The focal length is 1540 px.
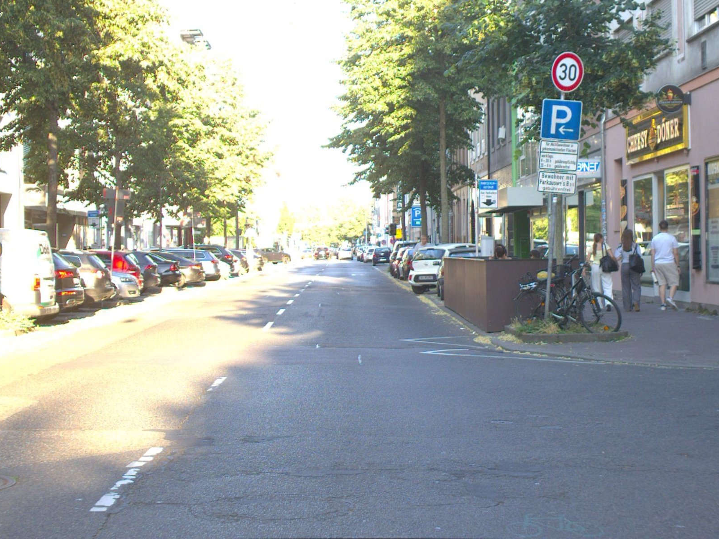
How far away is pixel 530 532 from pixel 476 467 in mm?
2483

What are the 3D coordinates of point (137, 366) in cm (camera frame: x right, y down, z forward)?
(-292, 126, 2025)

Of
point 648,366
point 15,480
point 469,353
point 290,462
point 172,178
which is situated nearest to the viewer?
point 15,480

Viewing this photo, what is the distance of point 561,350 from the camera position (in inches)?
879

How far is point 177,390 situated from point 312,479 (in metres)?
6.67

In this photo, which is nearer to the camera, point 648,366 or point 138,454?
point 138,454

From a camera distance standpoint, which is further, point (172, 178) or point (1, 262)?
point (172, 178)

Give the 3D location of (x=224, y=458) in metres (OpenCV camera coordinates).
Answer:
(-0.98, 1.37, 11.22)

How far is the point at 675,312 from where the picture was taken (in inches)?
1195

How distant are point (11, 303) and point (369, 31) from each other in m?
25.3

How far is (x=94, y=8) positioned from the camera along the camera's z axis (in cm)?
2862

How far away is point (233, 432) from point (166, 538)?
4.76 m

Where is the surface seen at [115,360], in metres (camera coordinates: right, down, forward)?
(-3.42, 1.27, 21.59)

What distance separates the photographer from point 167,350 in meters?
23.2

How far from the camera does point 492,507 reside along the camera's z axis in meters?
9.11

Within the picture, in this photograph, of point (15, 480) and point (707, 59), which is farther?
point (707, 59)

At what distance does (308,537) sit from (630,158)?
3071 cm

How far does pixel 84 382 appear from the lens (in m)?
17.9

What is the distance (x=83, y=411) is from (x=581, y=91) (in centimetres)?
1123

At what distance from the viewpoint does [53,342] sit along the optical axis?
86.4 feet

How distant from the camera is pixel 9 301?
93.0 feet

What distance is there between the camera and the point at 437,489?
970 centimetres

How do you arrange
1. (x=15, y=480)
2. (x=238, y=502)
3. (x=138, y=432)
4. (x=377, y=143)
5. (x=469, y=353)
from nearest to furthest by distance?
(x=238, y=502), (x=15, y=480), (x=138, y=432), (x=469, y=353), (x=377, y=143)
